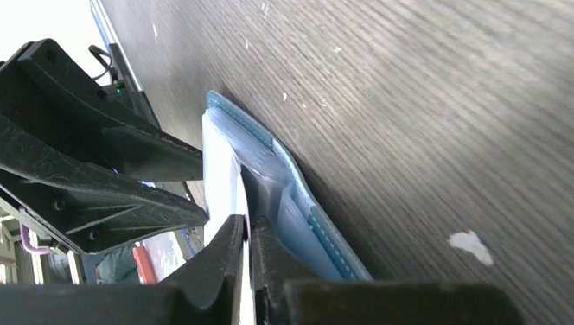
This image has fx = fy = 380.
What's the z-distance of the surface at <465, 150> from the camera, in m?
approximately 0.084 meters
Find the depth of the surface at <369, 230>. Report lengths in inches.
approximately 4.6 inches
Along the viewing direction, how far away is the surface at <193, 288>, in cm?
approximately 7.3 centimeters
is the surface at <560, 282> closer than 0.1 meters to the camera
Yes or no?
yes
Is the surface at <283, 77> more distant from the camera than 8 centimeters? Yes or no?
yes
